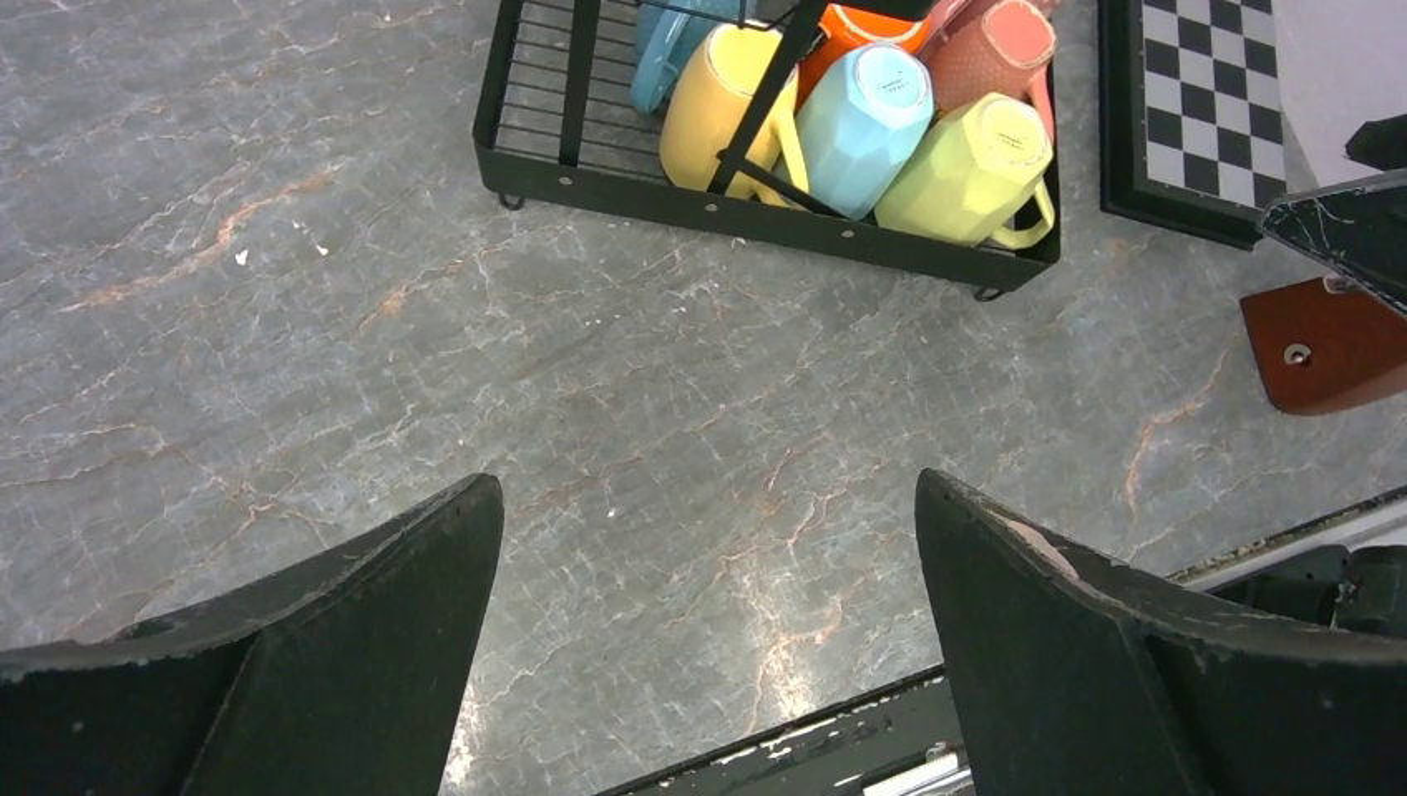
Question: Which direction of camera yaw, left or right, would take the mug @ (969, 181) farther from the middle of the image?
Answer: Left.

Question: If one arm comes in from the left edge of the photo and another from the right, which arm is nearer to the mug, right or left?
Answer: Right.

